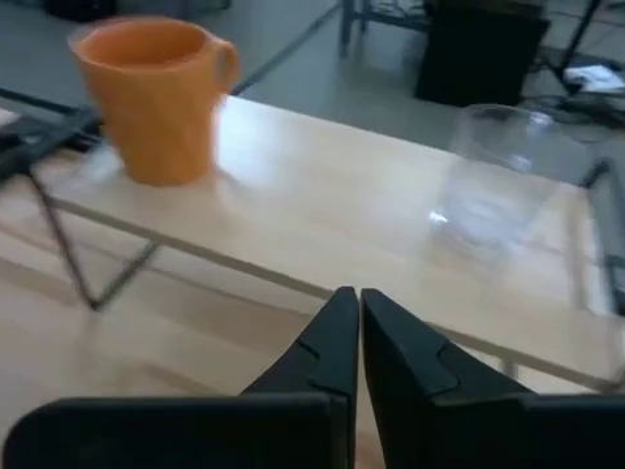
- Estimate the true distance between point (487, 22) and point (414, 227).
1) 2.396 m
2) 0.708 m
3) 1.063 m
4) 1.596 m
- 1) 2.396 m
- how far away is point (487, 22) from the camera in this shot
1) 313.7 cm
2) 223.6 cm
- 2) 223.6 cm
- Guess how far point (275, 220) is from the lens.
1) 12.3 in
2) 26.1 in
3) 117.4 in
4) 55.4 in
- 1) 12.3 in
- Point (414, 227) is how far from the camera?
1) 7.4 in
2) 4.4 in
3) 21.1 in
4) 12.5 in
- 4) 12.5 in
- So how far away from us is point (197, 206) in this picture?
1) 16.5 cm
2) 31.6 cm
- 2) 31.6 cm
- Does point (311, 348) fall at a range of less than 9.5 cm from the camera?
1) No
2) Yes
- 2) Yes
